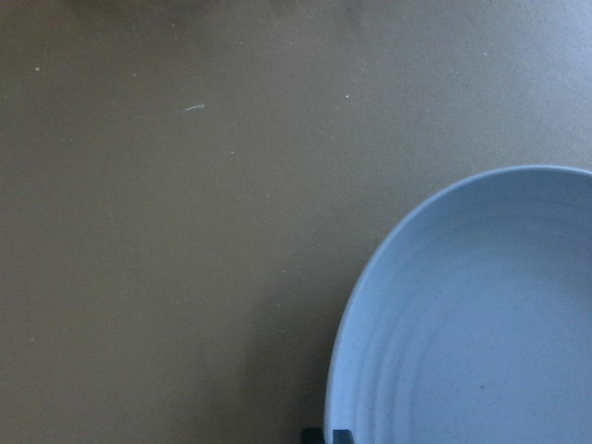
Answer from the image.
the surface at <169, 34> vs the surface at <172, 336> nearer	The surface at <172, 336>.
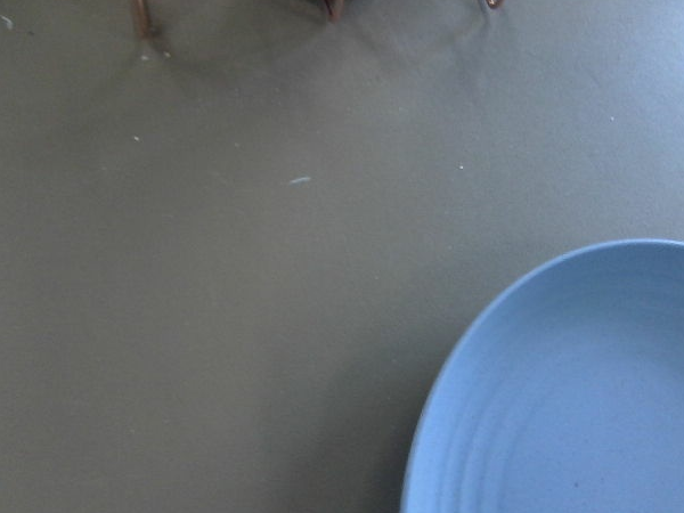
the surface at <382, 496> vs the surface at <414, 71> nearer	The surface at <382, 496>.
